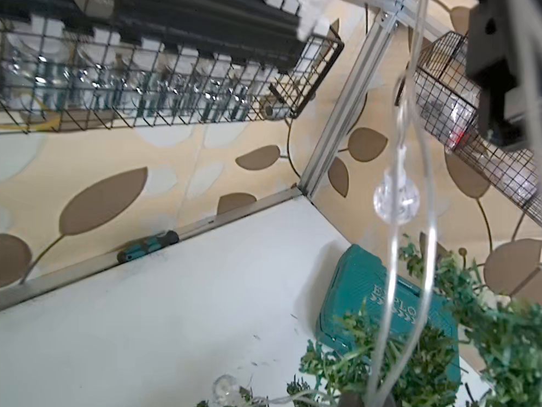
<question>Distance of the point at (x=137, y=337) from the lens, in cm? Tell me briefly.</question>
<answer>I'd say 50.7 centimetres.</answer>
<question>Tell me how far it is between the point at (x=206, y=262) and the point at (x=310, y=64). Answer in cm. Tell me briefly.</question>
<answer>About 38.8 centimetres apart.</answer>
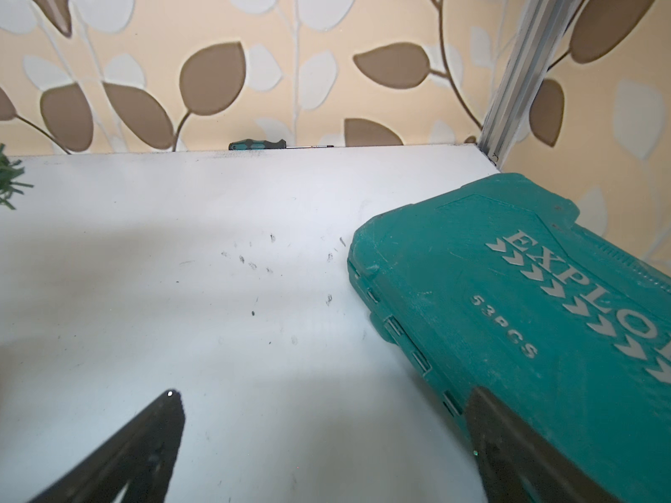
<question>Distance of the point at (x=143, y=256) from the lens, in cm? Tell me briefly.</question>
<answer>I'd say 26.9 centimetres.</answer>
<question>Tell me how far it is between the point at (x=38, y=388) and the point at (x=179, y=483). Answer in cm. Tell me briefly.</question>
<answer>About 12.3 centimetres apart.</answer>
